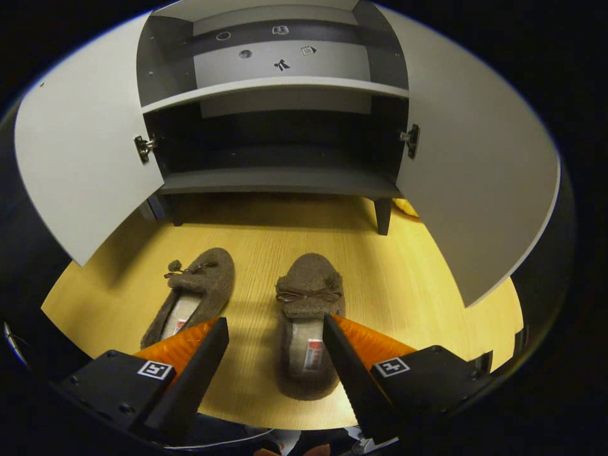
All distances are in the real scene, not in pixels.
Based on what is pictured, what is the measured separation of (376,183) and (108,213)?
44.5 centimetres

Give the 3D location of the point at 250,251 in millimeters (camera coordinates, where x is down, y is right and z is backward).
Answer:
(50, -97, -360)

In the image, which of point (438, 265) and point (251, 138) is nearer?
point (438, 265)

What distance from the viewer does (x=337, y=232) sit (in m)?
0.42

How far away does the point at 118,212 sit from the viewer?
0.706ft

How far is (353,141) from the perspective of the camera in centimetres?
56.8

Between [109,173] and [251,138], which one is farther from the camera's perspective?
[251,138]

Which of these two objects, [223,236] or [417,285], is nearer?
[417,285]

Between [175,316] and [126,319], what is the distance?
124 millimetres

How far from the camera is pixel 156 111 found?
24.3 cm

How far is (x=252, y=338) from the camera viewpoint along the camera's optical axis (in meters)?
0.23

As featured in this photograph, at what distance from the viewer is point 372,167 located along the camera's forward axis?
0.41 metres

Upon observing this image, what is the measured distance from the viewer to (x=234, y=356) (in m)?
0.20

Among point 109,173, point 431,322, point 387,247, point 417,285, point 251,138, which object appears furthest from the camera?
point 251,138

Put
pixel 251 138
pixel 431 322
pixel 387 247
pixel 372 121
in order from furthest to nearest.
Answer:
pixel 251 138
pixel 372 121
pixel 387 247
pixel 431 322

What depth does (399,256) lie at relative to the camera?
1.197ft

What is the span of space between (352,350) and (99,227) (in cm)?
33.7

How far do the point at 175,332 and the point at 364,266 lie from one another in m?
0.32

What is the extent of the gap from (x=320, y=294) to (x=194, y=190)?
0.29 metres

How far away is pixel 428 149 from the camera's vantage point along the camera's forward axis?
0.22m

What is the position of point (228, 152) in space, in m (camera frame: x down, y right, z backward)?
(-0.230, -0.195, -0.480)

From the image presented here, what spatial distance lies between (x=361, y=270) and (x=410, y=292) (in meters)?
0.10

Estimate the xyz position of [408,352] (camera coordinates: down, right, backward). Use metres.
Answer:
(0.076, 0.062, -0.082)
